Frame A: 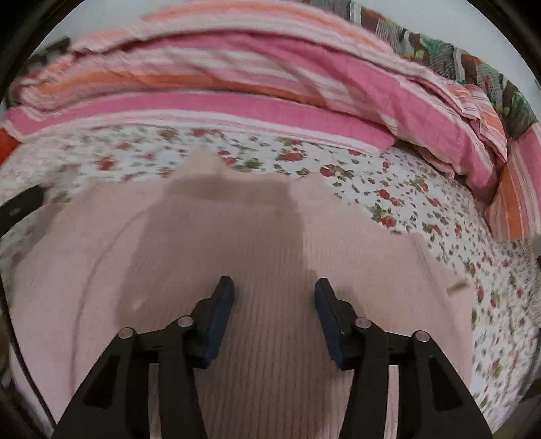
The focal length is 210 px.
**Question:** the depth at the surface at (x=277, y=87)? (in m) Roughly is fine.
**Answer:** Roughly 0.27 m

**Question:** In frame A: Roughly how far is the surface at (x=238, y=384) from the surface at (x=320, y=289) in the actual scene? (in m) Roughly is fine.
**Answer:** Roughly 0.07 m

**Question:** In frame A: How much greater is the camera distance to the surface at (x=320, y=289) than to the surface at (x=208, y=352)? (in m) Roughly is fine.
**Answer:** Roughly 0.04 m

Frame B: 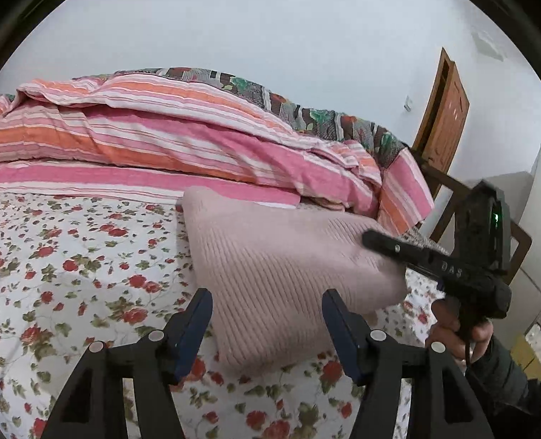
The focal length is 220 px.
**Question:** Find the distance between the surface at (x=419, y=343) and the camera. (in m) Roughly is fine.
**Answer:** Roughly 0.21 m

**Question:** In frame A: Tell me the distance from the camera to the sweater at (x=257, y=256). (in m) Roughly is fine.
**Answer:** Roughly 0.14 m

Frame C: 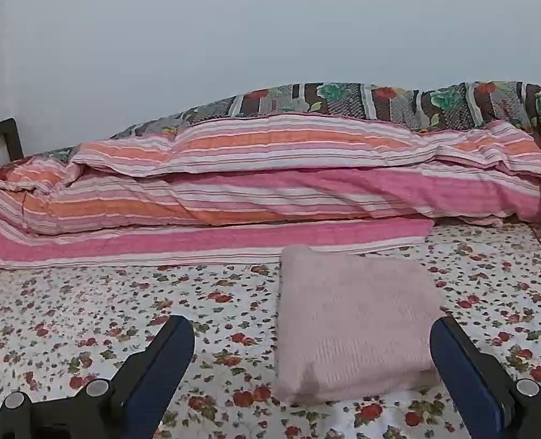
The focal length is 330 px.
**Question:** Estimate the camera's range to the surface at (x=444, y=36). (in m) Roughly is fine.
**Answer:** Roughly 0.77 m

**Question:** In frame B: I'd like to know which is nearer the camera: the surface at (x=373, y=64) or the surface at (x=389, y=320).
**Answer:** The surface at (x=389, y=320)

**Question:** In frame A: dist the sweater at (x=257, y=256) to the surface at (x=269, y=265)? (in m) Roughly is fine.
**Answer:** Roughly 0.01 m

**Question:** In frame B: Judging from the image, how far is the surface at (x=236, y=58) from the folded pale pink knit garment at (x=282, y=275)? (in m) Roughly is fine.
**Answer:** Roughly 0.75 m

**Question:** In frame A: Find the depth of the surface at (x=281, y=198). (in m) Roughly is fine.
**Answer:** Roughly 0.18 m

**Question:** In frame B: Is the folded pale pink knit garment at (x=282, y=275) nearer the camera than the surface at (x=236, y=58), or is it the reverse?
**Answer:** The folded pale pink knit garment at (x=282, y=275)

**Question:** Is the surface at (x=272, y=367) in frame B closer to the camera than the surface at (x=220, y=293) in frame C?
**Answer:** Yes

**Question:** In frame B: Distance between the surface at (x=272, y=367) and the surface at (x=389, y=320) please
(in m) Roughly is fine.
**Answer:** Roughly 0.18 m

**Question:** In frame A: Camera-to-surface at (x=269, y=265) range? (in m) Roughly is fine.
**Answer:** Roughly 0.14 m

